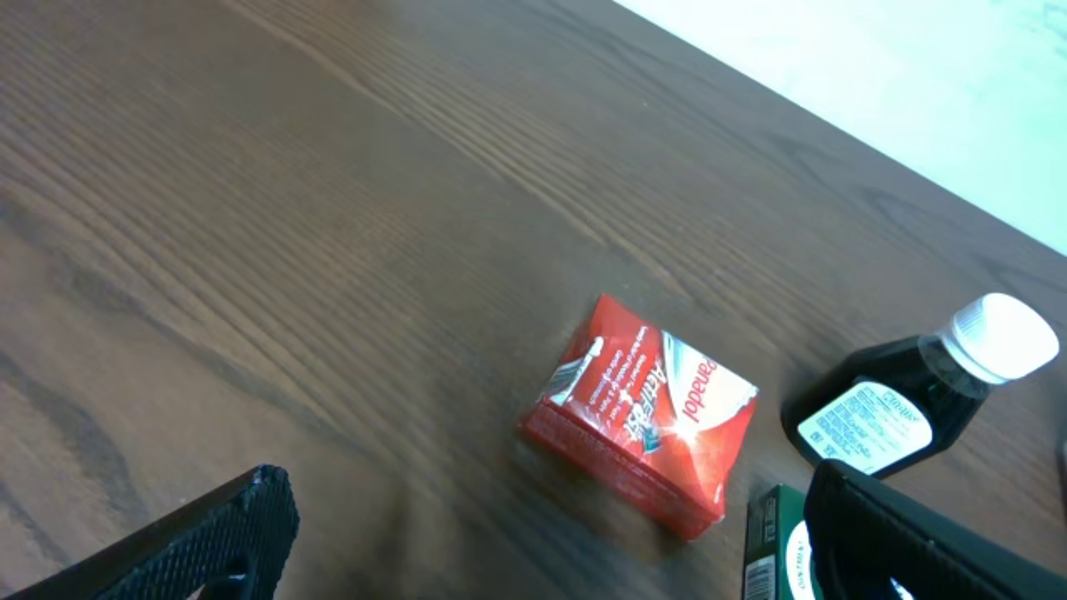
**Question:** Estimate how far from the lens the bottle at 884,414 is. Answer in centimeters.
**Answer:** 23.1

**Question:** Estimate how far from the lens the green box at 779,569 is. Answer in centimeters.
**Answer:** 20.4

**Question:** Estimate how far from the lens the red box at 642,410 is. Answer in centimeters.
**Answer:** 21.9

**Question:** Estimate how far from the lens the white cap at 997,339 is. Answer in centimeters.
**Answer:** 19.5

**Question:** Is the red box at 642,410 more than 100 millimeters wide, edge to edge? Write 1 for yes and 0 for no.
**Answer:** 0

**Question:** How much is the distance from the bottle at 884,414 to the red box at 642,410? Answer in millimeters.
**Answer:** 108

